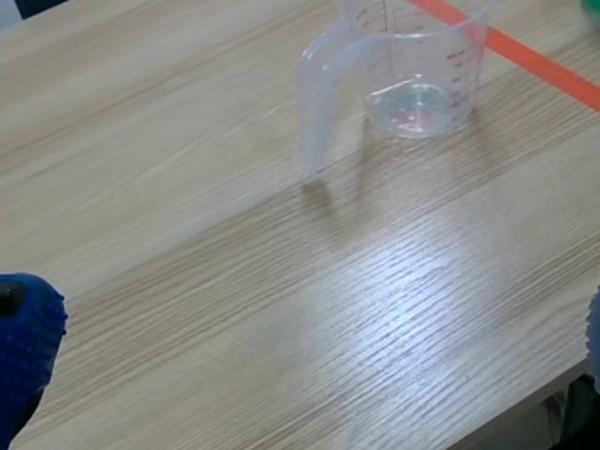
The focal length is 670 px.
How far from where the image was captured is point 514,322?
1.119 feet

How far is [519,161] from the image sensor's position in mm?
421

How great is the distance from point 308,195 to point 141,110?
17.7 cm

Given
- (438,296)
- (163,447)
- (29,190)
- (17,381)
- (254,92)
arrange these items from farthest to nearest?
(254,92) → (29,190) → (438,296) → (163,447) → (17,381)

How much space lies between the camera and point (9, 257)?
433 mm

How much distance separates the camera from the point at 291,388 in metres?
0.33

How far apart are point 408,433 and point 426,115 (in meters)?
0.21

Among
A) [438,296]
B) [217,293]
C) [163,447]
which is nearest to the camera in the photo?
[163,447]

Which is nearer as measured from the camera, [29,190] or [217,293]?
[217,293]

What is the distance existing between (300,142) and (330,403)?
20.3cm

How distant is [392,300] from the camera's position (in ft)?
1.19

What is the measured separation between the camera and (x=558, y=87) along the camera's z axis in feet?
1.52

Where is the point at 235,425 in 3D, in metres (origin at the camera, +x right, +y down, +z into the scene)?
(-0.032, 0.100, 0.324)

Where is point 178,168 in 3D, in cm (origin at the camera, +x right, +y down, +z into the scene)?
(-8.6, -3.9, 46.9)

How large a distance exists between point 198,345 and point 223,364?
0.066 feet

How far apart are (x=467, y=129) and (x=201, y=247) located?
19.1cm

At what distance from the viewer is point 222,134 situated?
19.16 inches

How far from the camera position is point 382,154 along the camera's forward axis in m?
0.45

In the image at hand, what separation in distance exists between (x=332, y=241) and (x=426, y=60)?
0.12 meters

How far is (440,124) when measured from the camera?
1.448ft

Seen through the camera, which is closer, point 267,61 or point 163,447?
point 163,447

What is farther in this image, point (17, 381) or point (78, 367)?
point (78, 367)

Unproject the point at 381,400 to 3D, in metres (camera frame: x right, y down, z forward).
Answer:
(0.040, 0.086, 0.322)
